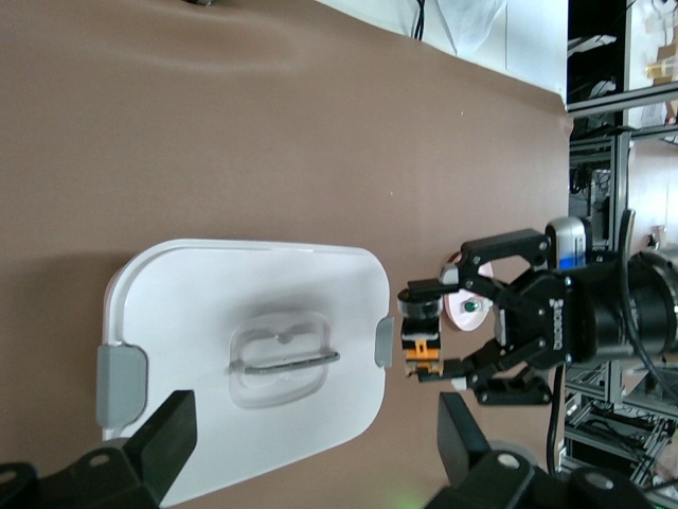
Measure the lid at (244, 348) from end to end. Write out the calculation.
Physical size ≈ 23.7 cm
Endpoints: (241, 480), (247, 242)
Size in the image = √((247 - 241)² + (480 - 242)²) = 238 px
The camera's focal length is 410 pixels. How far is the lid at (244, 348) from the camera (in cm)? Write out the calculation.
Depth = focal length × physical size / size in the image = 410 × 23.7 / 238 = 40.8 cm
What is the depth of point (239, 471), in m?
0.403
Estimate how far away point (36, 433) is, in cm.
41.6
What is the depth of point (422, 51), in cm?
78.8
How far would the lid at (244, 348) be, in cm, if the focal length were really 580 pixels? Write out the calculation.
Depth = focal length × physical size / size in the image = 580 × 23.7 / 238 = 57.8 cm
